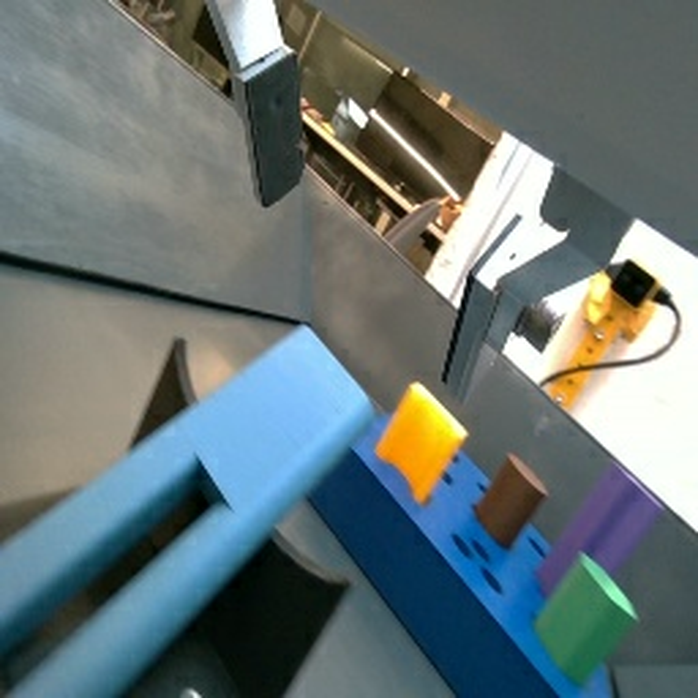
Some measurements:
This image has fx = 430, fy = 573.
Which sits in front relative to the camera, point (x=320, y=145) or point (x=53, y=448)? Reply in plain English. Point (x=53, y=448) is closest.
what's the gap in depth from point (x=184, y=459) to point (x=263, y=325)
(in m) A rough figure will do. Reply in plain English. The gap is 0.37 m.
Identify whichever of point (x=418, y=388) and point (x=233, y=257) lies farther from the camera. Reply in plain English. The farther one is point (x=233, y=257).
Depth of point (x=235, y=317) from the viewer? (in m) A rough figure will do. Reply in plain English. 0.50 m or so.
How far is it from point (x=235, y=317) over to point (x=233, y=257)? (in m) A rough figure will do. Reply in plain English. Around 0.05 m, point to point.
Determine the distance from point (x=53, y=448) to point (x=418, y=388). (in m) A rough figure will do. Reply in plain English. About 0.24 m apart.
